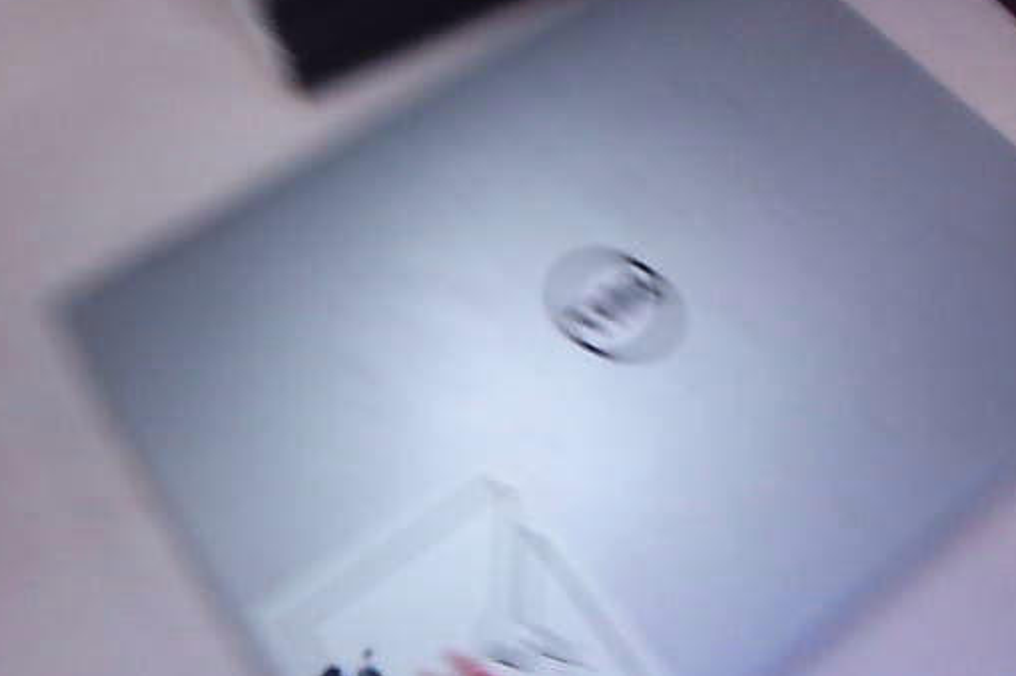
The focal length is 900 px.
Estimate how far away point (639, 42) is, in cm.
35.1
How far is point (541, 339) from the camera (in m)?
0.301
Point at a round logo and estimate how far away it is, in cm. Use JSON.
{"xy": [607, 298], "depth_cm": 30.6}
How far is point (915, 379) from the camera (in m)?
0.292
